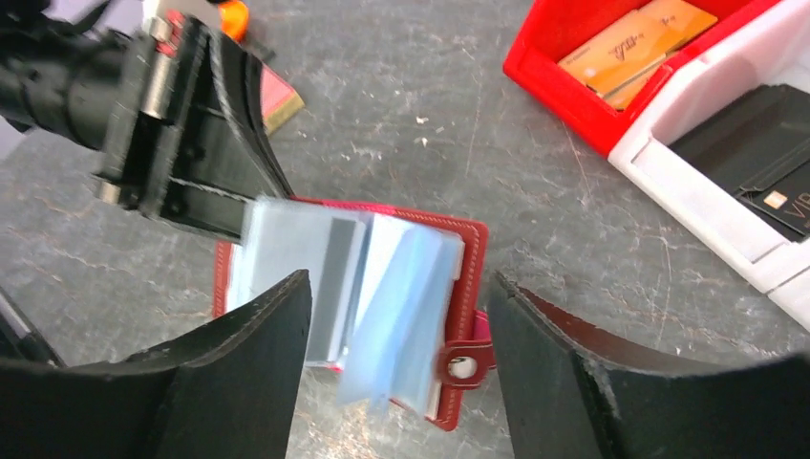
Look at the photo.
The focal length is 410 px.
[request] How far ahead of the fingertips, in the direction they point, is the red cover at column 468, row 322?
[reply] 0.009 m
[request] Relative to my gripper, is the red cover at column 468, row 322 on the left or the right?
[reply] right
